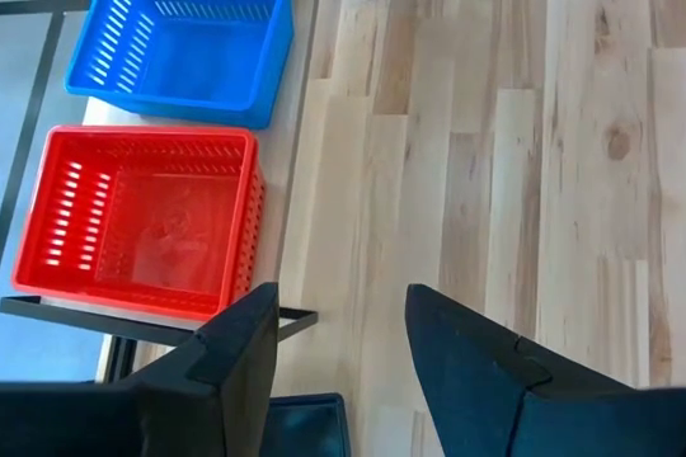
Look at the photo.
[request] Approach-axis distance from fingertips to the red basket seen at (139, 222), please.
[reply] 206 millimeters.
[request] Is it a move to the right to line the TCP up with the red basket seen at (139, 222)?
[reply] No.
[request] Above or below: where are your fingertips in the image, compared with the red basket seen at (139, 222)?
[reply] Below.
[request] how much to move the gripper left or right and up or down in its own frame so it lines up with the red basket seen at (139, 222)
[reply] Left by 146 millimeters and down by 47 millimeters.
